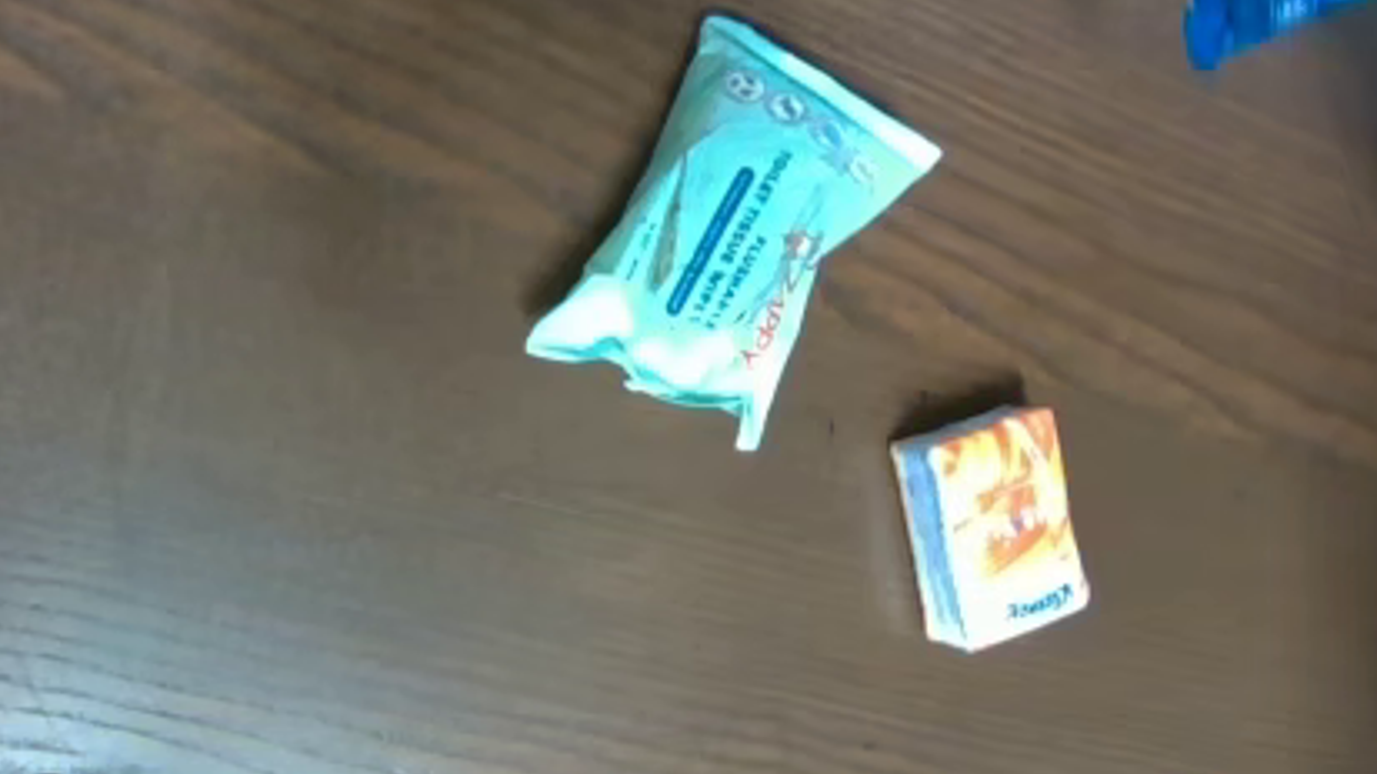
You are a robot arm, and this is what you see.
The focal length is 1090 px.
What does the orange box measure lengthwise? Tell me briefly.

close to 2.9 in

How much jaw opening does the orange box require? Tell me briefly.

Around 2.0 in, I'd say.

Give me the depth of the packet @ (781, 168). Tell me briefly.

It's 12.7 in away.

